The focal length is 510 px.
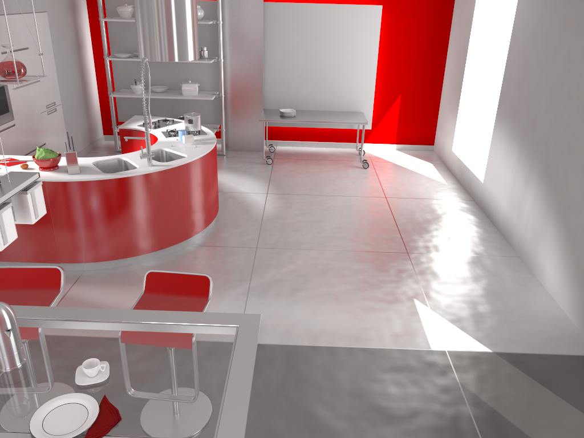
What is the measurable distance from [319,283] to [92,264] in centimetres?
204

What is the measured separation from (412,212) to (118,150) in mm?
4634

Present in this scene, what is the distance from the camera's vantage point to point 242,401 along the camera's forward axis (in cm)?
179

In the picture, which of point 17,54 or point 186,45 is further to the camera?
point 17,54

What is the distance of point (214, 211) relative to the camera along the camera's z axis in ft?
17.7

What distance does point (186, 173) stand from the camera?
472 centimetres

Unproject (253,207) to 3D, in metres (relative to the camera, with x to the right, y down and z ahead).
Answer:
(-0.46, -0.14, 5.99)

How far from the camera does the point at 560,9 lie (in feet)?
14.3

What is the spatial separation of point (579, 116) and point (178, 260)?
11.9 feet

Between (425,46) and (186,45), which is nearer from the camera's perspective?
(186,45)

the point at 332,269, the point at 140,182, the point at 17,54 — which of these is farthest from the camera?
the point at 17,54

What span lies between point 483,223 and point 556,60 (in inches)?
76.8

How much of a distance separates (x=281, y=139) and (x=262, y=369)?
549cm

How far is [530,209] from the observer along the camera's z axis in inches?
189

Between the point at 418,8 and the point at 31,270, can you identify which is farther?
the point at 418,8

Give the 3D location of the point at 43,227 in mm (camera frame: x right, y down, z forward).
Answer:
(-2128, 71, 4324)

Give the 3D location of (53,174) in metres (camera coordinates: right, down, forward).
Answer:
(-2.00, -0.37, 4.25)

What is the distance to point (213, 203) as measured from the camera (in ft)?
17.4

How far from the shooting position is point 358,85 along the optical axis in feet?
25.2

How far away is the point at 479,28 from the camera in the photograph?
21.9 feet

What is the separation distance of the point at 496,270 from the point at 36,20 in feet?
19.7

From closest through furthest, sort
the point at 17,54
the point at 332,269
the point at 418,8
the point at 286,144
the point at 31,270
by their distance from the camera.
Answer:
the point at 31,270
the point at 332,269
the point at 17,54
the point at 418,8
the point at 286,144

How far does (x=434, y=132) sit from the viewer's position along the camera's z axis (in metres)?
8.26
